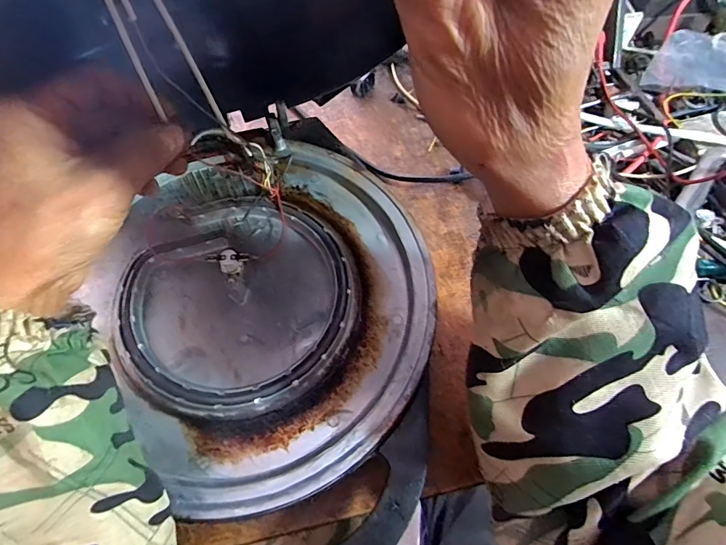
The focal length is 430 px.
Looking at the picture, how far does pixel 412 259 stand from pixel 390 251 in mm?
21

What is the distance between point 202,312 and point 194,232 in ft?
0.236

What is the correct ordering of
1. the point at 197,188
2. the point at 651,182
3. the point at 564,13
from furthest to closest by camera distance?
the point at 651,182
the point at 197,188
the point at 564,13

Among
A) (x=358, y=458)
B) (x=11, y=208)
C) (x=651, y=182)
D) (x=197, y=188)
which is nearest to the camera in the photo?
(x=11, y=208)

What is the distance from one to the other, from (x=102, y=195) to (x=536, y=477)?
0.929 feet

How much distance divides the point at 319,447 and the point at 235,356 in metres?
0.093

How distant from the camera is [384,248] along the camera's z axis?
1.208 feet

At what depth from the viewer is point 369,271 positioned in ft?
1.182

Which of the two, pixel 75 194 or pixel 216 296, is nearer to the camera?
pixel 75 194

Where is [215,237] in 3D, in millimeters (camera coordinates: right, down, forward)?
(-123, -29, 363)

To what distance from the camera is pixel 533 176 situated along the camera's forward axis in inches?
6.44

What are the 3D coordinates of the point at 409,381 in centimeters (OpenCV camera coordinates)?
(3.3, 7.7, 30.6)

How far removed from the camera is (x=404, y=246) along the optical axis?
1.186 ft

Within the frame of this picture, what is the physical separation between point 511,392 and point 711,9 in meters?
0.676

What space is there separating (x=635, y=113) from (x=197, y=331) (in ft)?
1.658

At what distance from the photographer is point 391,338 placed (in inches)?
13.11

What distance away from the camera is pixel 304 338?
1.100 ft

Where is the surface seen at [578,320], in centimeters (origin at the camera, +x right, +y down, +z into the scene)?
(10.4, 2.3, 20.9)

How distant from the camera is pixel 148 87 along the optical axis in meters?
0.238

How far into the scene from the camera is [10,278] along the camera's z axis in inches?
7.82

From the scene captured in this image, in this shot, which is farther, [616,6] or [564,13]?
[616,6]

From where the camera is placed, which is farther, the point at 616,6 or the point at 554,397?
the point at 616,6

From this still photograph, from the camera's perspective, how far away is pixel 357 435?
293mm
